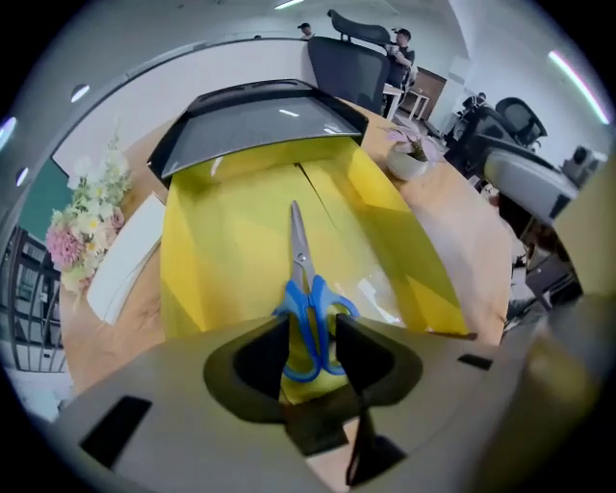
Q: From this vantage point, how far off is the yellow box seen at column 222, row 242 (cm)? No need to be exact.
A: I'd say 13 centimeters.
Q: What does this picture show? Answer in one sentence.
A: A gripper is positioned at the handles of blue-handled scissors in an open yellow container on a wooden table.
Q: Is it the case that the spot at pixel column 296, row 364 is closer to the camera than the spot at pixel column 338, row 124?
A: Yes.
Q: What's the z-distance of the scissors seen at column 299, row 253 from the camera (cm)? No need to be exact.
A: Its depth is about 12 centimeters.
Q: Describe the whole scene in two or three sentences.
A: A wide-angle view shows a wooden table holding an open yellow container with a pair of blue-handled scissors inside and a dark grey piece at its far end. Flowers stand to the left and a small potted plant sits to the right. Behind the table are office chairs and a few people in a bright room.
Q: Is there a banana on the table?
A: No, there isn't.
